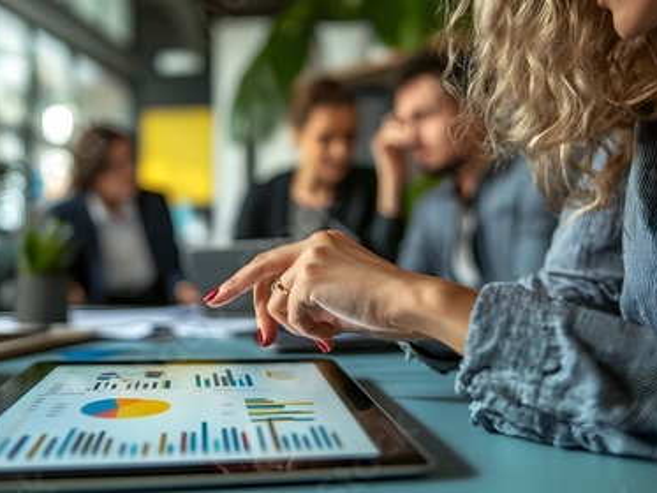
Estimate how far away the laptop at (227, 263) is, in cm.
133.9
